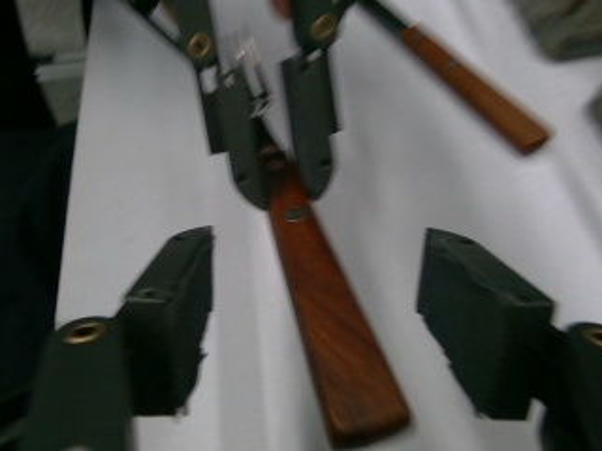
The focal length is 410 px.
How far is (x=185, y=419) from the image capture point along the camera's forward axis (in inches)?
5.79

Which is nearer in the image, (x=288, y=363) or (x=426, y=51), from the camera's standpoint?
(x=288, y=363)

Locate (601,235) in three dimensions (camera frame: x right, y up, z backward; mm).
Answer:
(129, -4, -184)

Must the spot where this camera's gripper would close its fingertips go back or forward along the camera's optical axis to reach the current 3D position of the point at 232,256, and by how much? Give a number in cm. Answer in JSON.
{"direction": "forward", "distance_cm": 6.5}

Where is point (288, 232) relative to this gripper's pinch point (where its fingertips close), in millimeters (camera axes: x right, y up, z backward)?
(-5, 5, -3)

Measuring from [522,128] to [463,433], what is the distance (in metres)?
0.138

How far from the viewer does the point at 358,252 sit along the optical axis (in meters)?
0.179

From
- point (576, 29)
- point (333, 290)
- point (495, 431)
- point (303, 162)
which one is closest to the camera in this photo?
point (333, 290)

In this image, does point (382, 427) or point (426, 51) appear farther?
point (426, 51)

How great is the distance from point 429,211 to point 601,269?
72mm

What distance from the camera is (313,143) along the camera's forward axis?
0.400ft

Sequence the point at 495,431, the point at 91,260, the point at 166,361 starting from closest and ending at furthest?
the point at 166,361 < the point at 495,431 < the point at 91,260

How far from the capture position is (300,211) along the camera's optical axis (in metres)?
0.120

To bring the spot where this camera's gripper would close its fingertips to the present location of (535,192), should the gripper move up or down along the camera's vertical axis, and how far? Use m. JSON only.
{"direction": "up", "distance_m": 0.022}

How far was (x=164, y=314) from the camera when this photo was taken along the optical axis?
0.215 ft

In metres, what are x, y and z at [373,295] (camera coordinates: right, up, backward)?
(0.029, -0.029, -0.170)

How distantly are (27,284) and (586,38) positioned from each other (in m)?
0.343

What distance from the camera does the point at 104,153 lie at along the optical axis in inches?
7.95

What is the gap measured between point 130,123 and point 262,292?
11.8 cm

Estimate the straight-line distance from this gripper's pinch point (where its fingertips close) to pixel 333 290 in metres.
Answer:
0.017

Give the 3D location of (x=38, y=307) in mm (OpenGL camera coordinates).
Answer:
(-155, -48, -231)

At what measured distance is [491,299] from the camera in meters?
0.071

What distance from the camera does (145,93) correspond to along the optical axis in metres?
0.222

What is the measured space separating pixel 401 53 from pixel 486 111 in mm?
63

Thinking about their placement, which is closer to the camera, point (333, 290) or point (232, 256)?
point (333, 290)

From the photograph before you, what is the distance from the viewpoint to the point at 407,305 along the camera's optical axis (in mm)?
169
